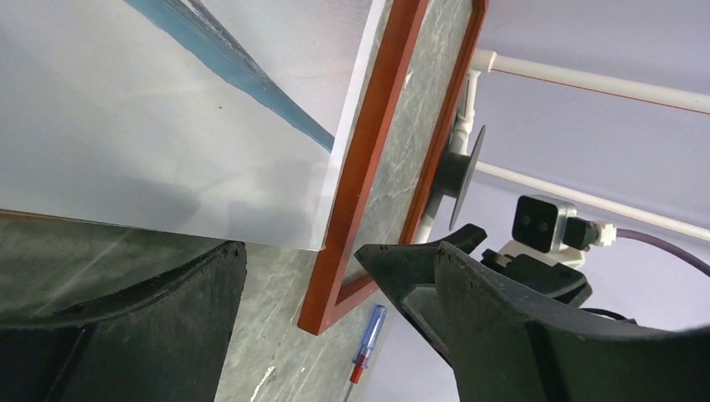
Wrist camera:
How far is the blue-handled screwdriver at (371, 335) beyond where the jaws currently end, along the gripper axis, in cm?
11.3 cm.
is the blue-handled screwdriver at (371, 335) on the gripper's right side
Yep.
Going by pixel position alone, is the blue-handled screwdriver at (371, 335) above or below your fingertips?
Below.
